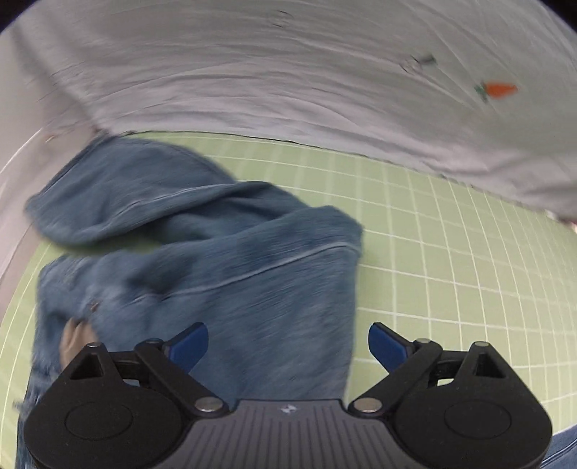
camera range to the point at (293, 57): 30 cm.
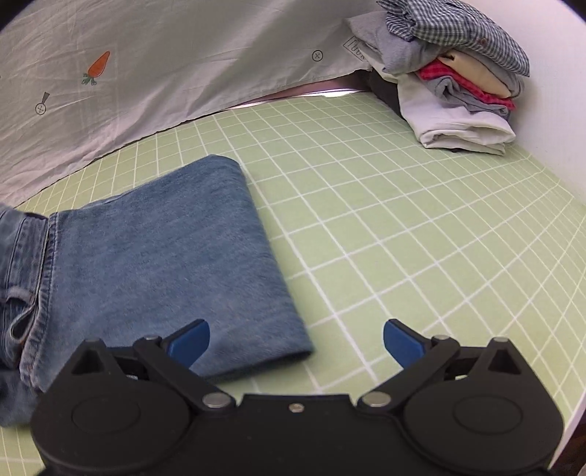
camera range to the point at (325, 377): 17 cm.
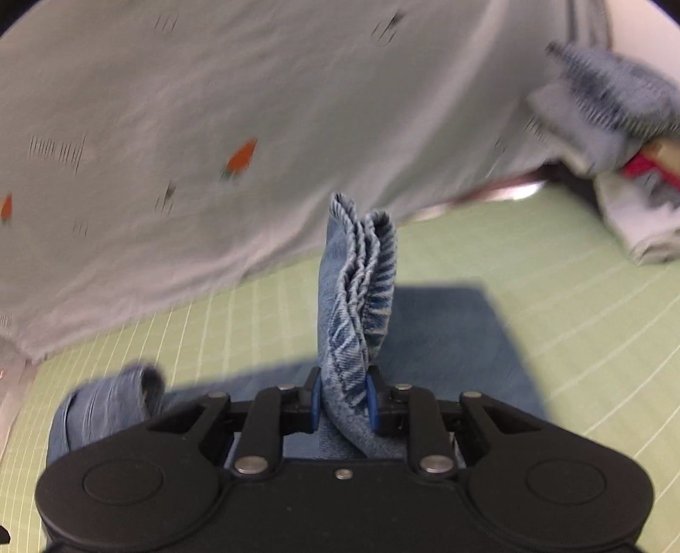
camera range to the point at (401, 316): 29 cm.
